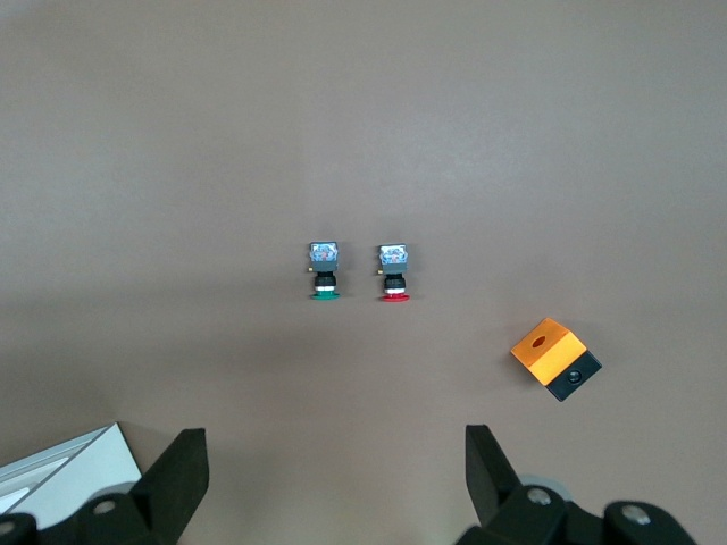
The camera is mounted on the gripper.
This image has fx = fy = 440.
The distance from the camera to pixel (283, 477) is 66.6 cm.
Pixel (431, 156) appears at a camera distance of 59.2 cm.
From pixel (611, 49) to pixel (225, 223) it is 56.3 cm.
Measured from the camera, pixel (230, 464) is 66.3 cm away.
